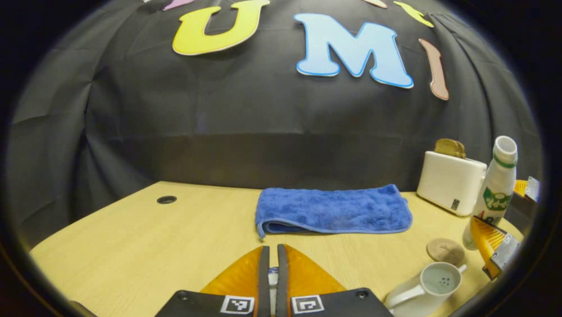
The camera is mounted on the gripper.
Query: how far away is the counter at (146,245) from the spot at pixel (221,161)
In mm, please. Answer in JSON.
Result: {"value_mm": 394}
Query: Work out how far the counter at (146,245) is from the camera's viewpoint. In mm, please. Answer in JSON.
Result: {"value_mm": 229}
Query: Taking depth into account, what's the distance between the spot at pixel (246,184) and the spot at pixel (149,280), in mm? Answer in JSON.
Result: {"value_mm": 462}
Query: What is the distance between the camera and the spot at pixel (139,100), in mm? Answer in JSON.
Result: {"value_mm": 488}
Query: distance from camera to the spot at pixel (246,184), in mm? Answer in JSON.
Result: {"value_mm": 594}
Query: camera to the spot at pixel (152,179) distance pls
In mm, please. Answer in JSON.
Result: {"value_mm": 606}
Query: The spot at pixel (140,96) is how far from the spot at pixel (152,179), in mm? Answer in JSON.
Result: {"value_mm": 382}
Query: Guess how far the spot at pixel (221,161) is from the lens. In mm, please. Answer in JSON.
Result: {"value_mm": 581}
